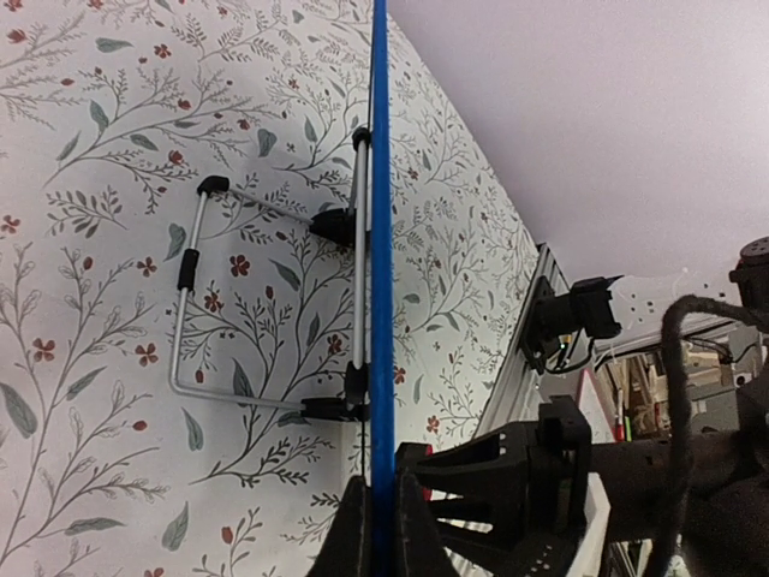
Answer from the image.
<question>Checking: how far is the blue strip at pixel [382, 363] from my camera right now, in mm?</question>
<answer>98 mm</answer>
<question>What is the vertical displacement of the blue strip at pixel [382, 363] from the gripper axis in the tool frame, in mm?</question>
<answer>27 mm up</answer>
